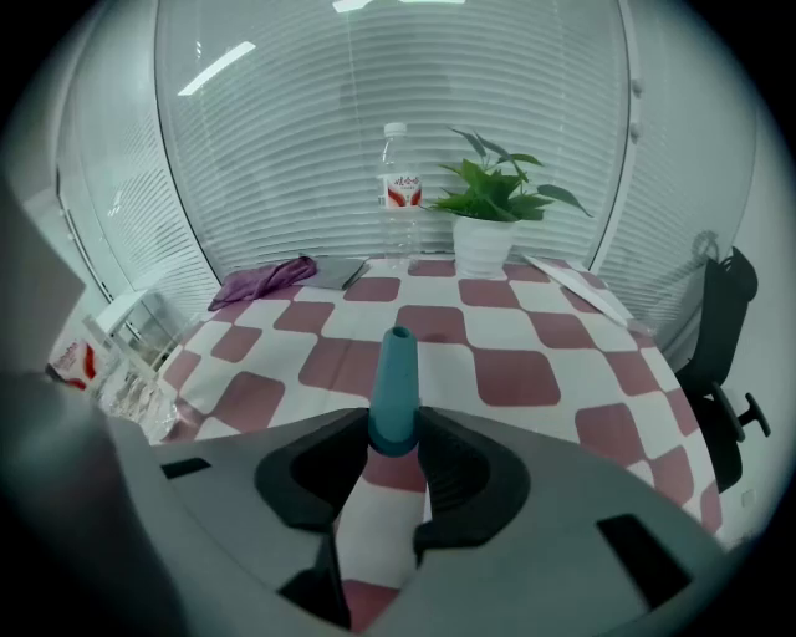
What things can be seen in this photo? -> A teal cylindrical object in a gripper, a checked tablecloth, a potted plant, plastic bottles, a purple cloth, a black chair and window blinds.
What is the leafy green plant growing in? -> The plant is in a white pot.
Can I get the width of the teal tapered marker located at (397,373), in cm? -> approximately 2.8 centimeters
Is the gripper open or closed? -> The gripper is closed around a teal cylindrical object.
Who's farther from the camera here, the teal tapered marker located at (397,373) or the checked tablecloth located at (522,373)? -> the checked tablecloth
